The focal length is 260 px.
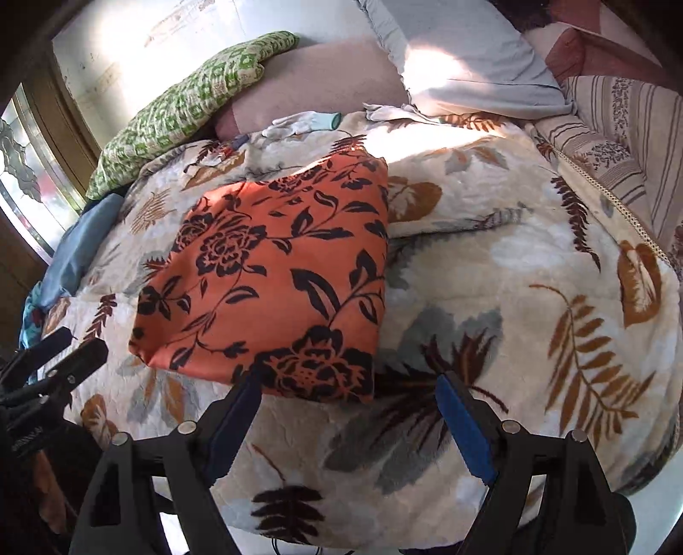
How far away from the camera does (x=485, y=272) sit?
0.23 meters

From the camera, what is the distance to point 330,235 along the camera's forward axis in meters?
0.21

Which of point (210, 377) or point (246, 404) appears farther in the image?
point (210, 377)

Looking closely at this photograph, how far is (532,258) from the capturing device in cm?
20.4

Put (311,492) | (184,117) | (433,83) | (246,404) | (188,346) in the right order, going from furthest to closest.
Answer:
(184,117) > (433,83) > (188,346) > (311,492) > (246,404)

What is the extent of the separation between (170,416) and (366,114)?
2.003 ft

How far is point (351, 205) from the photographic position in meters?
0.23

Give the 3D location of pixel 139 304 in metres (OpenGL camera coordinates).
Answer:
(-0.195, -0.004, -0.191)

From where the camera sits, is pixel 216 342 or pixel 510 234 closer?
pixel 216 342

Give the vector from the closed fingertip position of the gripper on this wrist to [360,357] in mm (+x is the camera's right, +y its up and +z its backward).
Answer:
(9, -1, -39)

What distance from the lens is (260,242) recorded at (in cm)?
22.5

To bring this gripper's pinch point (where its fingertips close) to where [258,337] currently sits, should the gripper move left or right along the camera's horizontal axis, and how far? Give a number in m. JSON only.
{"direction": "left", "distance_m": 0.064}

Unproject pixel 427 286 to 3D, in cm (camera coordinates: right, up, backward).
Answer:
(7.4, 1.3, -23.0)

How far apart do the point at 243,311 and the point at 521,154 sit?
48.3 cm

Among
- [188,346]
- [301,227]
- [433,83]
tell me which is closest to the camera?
[188,346]

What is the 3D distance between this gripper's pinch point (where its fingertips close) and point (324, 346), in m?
0.05

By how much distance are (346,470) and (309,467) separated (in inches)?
1.07

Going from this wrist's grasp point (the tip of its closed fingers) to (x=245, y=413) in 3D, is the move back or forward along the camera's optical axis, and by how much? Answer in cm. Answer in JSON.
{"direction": "back", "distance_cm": 3.7}

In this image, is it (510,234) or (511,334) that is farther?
(510,234)

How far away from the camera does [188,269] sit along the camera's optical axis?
0.744 feet

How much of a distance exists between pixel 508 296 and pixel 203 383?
286mm

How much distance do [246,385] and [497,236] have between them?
274 mm

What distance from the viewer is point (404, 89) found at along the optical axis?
41.8 cm

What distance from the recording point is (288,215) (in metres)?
0.24

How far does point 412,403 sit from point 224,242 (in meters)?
0.22

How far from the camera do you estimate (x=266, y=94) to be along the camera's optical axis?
0.47m

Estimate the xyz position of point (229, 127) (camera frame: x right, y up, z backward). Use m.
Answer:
(-0.312, 0.463, -0.534)
